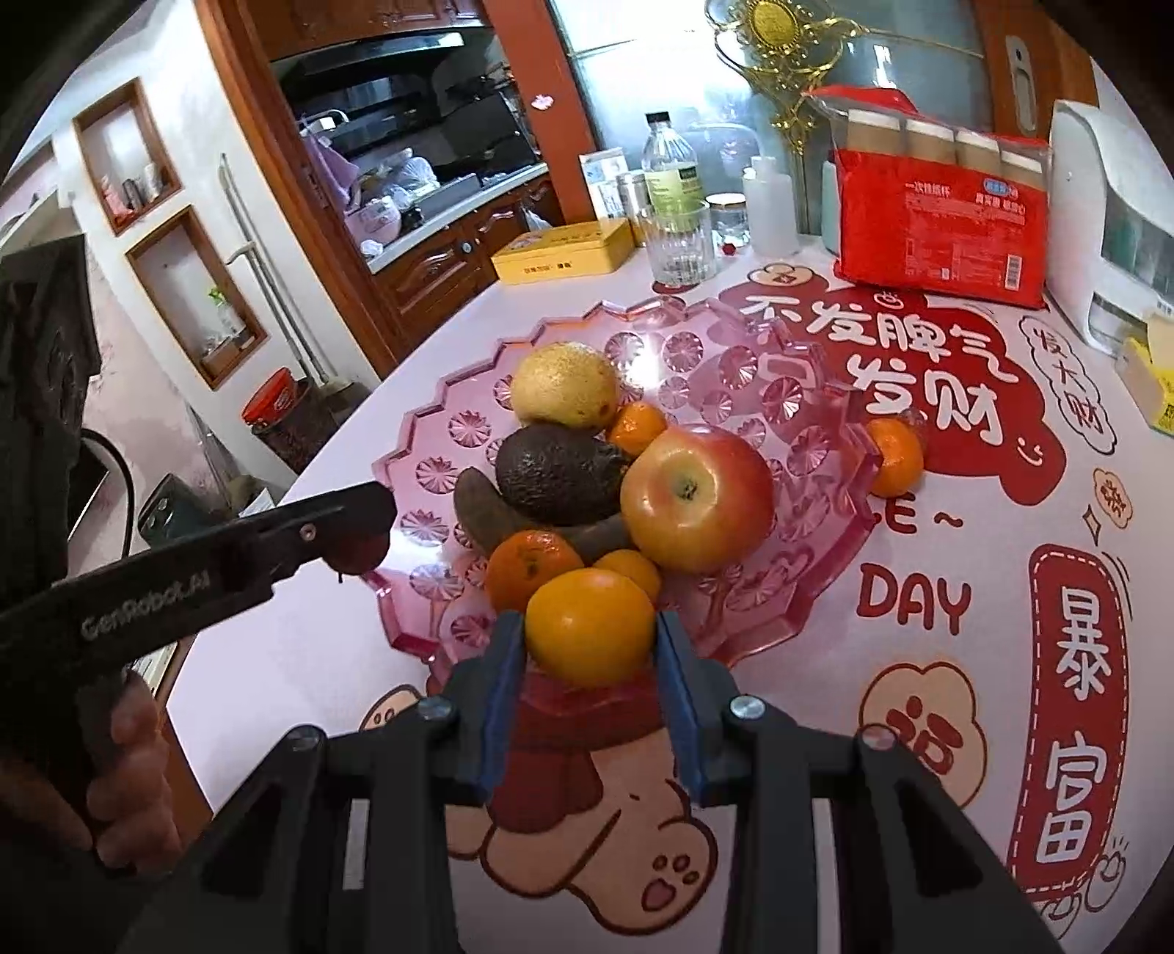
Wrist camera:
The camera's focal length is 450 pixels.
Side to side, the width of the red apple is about 66 millimeters.
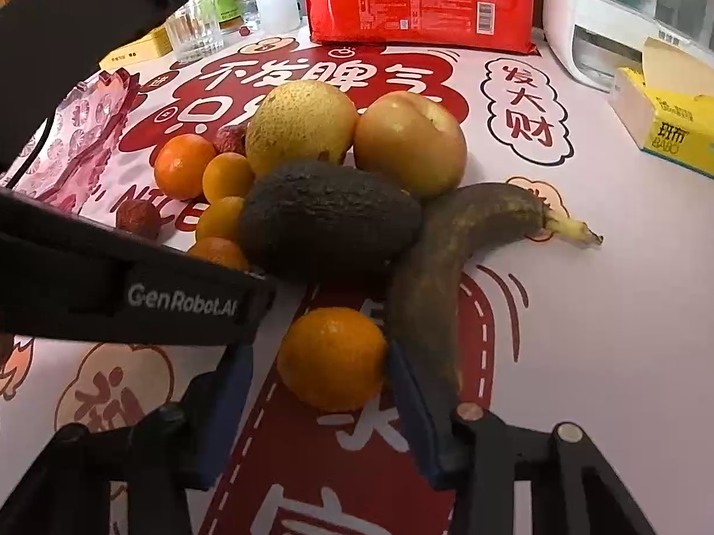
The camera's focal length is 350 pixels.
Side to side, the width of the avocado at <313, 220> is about 51 millimeters.
